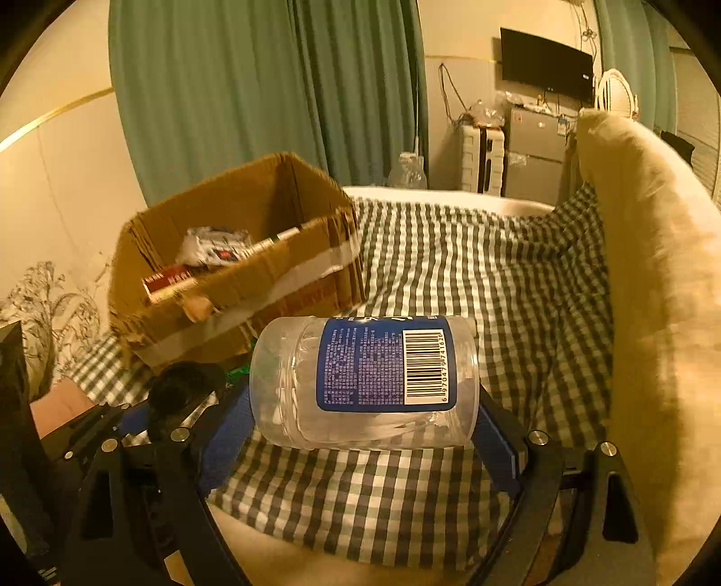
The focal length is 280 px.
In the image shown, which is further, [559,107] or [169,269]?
[559,107]

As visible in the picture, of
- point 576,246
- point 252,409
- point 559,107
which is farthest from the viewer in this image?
point 559,107

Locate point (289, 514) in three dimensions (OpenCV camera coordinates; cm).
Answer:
(-6.1, 18.0, 18.2)

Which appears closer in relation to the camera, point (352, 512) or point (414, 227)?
point (352, 512)

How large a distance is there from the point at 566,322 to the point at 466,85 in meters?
1.956

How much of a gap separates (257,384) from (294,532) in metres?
0.174

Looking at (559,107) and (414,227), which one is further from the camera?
(559,107)

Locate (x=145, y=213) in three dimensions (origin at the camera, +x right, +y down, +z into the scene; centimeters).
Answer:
(-30.8, -12.9, 29.4)

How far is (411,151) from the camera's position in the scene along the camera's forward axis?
1.874 metres

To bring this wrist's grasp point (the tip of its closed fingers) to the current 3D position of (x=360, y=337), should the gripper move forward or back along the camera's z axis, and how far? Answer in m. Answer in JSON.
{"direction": "back", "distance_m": 0.026}

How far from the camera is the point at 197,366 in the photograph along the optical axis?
0.155m

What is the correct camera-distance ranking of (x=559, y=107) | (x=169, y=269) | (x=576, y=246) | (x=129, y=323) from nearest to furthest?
1. (x=129, y=323)
2. (x=169, y=269)
3. (x=576, y=246)
4. (x=559, y=107)

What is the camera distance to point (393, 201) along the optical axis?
519 millimetres

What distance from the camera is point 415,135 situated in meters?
1.780

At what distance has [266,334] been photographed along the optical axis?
0.111 metres

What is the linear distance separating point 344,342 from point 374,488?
0.172 metres

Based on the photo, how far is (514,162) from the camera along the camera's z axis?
132.6cm

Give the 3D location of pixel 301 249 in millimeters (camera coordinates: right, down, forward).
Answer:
(-53, -49, 242)

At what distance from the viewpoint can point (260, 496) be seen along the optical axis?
0.195 m

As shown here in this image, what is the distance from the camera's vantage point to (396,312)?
0.336 m

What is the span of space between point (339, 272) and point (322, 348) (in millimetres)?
205

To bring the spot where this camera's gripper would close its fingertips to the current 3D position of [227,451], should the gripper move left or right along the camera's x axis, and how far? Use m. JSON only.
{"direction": "left", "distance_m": 0.046}

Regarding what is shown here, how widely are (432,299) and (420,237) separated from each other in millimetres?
130

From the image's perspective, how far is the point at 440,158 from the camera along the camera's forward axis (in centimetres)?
181.4

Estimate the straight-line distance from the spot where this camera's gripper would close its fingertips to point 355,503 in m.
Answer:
0.142

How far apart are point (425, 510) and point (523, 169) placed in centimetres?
179.3

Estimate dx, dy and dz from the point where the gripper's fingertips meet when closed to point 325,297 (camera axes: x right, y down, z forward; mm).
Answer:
(-41, -43, 186)
